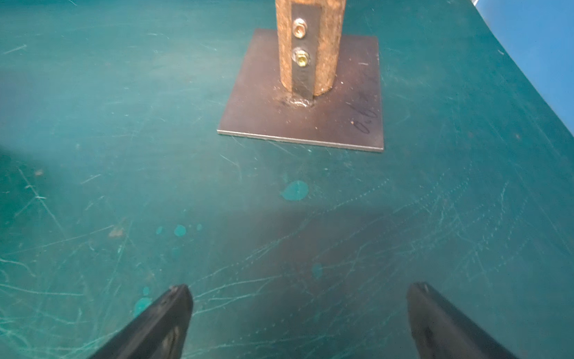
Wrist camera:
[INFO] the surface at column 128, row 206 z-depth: 18.0 centimetres
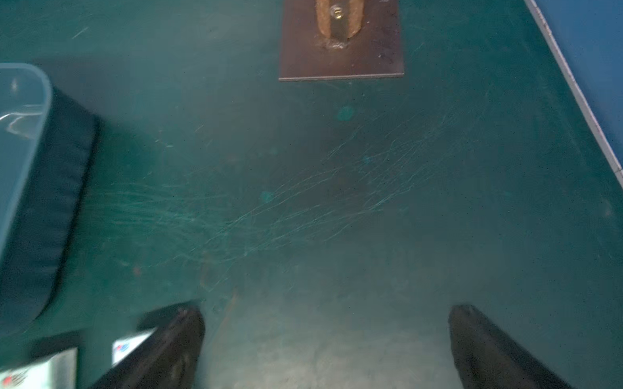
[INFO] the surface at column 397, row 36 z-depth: 30.4 centimetres
